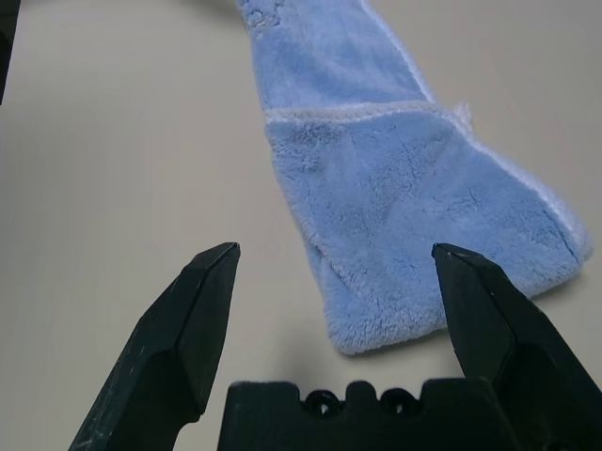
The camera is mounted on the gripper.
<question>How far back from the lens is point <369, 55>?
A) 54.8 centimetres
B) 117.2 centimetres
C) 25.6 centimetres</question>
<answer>C) 25.6 centimetres</answer>
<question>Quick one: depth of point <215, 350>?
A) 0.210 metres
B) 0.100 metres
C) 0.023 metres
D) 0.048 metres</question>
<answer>B) 0.100 metres</answer>
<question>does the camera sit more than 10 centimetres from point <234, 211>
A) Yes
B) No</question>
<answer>A) Yes</answer>
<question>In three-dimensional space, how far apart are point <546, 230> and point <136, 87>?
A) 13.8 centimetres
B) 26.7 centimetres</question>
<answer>B) 26.7 centimetres</answer>
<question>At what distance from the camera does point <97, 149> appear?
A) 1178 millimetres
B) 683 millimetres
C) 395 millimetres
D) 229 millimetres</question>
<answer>D) 229 millimetres</answer>
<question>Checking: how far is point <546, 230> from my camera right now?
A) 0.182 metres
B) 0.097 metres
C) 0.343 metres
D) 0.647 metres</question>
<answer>A) 0.182 metres</answer>
